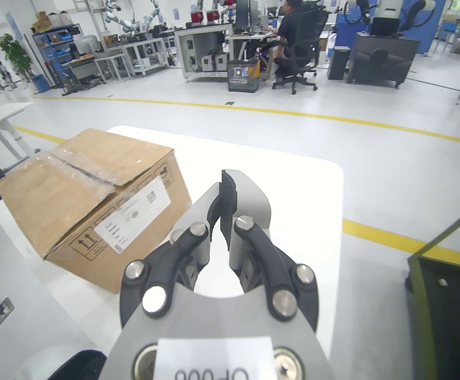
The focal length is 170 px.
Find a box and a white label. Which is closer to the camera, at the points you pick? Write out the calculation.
Box: at (96, 202), depth: about 23.9 cm
White label: at (125, 223), depth: about 28.6 cm
Depths: 23.9 < 28.6
Closer: box
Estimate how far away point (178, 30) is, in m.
2.883
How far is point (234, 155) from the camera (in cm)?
56.6
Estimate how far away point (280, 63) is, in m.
2.479
